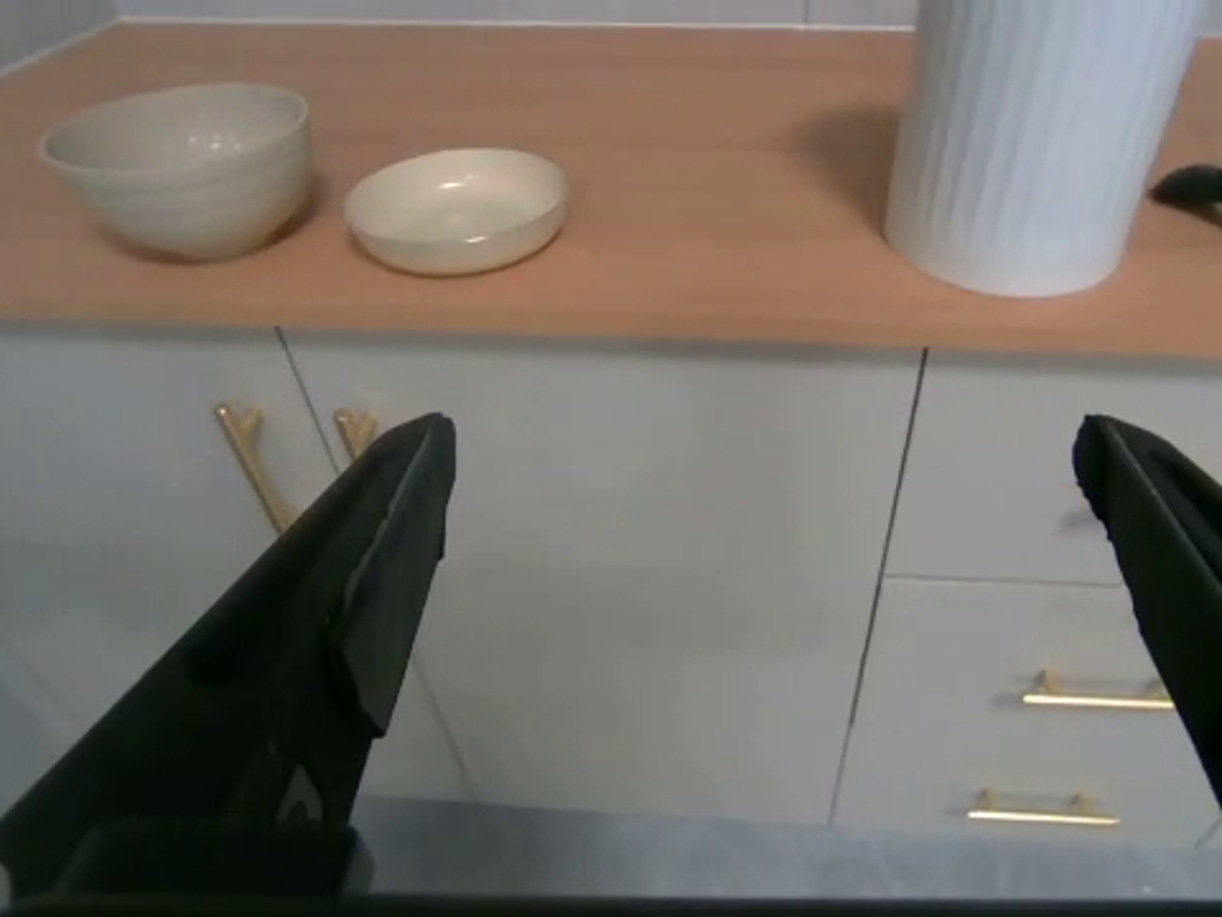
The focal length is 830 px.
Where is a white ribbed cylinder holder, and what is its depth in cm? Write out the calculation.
Location: (1039, 128)
Opposite edges: (903, 116), (1154, 157)
Span in pixels = √((1154 − 903)² + (157 − 116)²) = 254 px
True span ≈ 12.5 cm
Depth = focal length × true span ÷ span in pixels = 830 × 12.5 ÷ 254 = 40.8 cm
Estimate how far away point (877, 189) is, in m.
0.55
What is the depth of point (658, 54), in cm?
78.3
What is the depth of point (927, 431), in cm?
48.5
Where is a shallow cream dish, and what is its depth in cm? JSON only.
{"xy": [459, 207], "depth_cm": 51.5}
